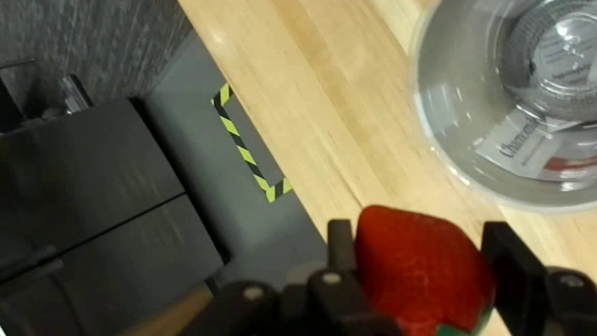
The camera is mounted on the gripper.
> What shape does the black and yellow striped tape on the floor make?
An angular, bracket-like outline
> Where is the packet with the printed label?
In the clear bowl
> When you look at this photo, can you tell me which of the two, the point at (304, 257) or the point at (370, 318), is positioned farther away from the camera that took it?
the point at (304, 257)
> I'd like to know the distance between the point at (369, 140) and the spot at (418, 277). Report lengths in cm. No need to be exact.
26 cm
> Check if the spot at (418, 277) is closer to camera than the point at (127, 41).
yes
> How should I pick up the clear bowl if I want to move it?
Keep it level, holding both sides
